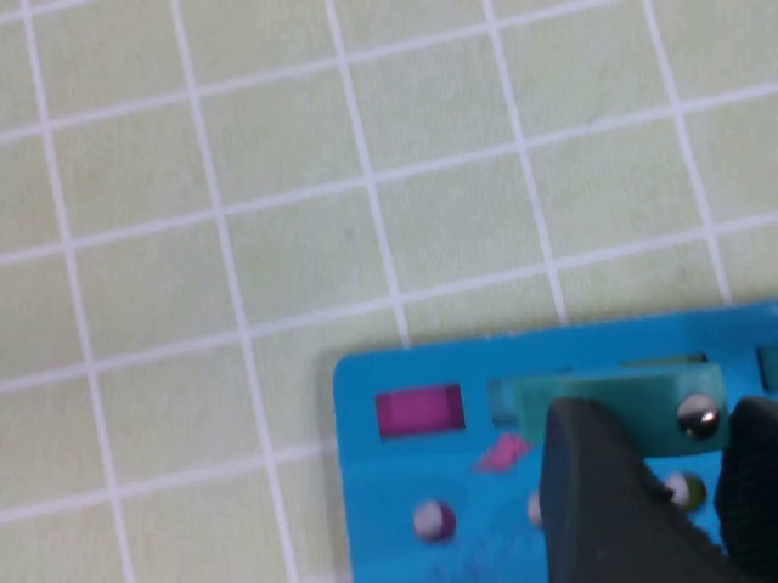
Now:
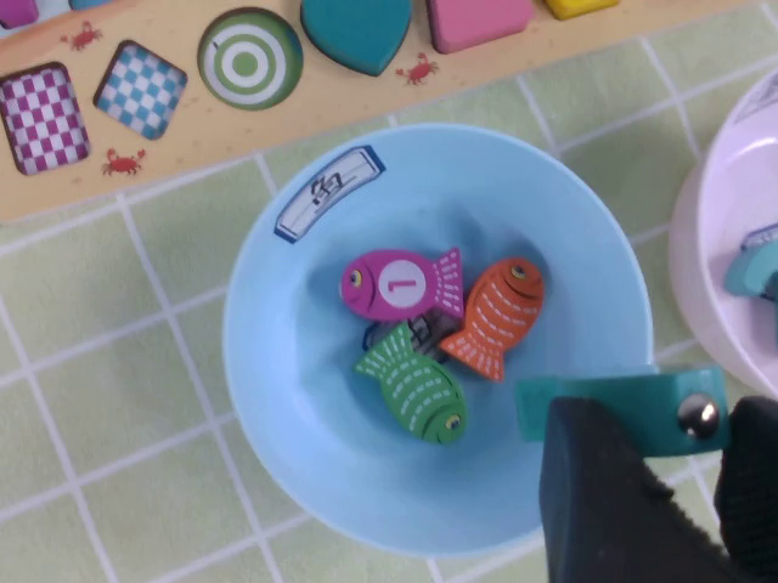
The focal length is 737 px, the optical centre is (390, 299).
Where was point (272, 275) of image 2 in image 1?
out of view
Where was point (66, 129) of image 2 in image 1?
out of view
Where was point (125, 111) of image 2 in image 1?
out of view
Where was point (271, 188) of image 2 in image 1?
out of view
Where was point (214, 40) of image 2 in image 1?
out of view
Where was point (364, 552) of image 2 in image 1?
out of view
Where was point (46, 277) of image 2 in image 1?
out of view
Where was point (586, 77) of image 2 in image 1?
out of view
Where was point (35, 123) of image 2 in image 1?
out of view
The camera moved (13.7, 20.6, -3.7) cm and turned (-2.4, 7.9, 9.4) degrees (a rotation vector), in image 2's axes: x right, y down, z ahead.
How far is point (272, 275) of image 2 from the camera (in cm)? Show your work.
Match in image 1: out of view, so can't triangulate
Depth by eye ≈ 23.0 cm
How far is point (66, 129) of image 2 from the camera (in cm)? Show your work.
Match in image 1: out of view, so can't triangulate
Depth by eye ≈ 25.4 cm
